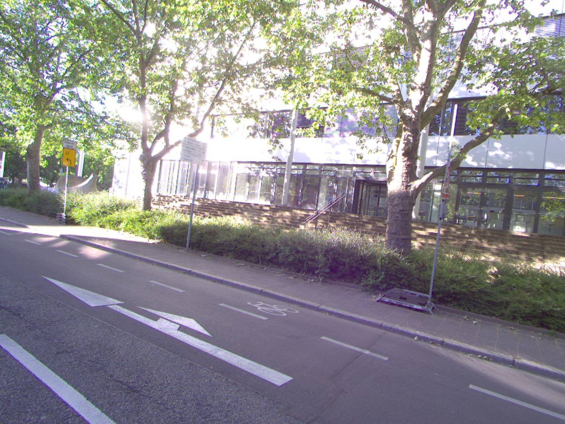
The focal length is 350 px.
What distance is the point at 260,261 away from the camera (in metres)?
10.1

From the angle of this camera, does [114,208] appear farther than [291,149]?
No

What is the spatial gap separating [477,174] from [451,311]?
61.6 ft

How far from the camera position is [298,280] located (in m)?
8.82

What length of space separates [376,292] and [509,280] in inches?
112

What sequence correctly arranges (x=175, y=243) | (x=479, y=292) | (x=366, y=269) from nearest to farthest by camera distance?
1. (x=479, y=292)
2. (x=366, y=269)
3. (x=175, y=243)

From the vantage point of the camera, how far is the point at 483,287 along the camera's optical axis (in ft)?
23.6

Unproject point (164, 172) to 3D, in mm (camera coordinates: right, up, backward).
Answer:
(-11282, 3587, -33793)

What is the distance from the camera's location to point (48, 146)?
21.2 m

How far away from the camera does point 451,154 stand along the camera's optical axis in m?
6.83

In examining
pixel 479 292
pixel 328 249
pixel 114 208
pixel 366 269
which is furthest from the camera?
pixel 114 208

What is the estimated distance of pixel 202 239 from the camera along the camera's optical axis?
451 inches

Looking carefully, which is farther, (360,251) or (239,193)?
(239,193)

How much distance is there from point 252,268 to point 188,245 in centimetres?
264

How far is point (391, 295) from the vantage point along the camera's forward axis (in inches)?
285

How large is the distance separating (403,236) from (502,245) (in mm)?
7068

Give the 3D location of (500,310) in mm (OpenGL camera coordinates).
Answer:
(4408, -1917, -6864)

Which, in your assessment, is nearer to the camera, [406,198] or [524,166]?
[406,198]

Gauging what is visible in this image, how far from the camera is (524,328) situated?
21.1ft

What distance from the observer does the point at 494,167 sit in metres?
18.1

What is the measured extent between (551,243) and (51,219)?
21433mm

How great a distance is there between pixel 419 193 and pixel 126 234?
10699 millimetres

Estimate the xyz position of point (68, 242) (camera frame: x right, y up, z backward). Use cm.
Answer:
(-682, -94, -1131)
